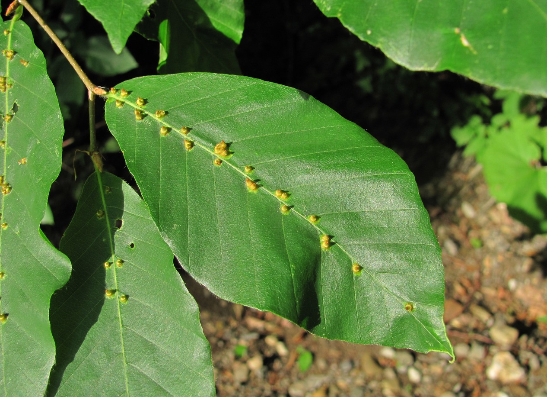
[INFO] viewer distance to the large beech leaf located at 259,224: 140 mm
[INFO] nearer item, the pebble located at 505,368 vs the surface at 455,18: the surface at 455,18
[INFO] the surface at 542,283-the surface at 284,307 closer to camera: the surface at 284,307
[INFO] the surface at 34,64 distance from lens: 146 mm
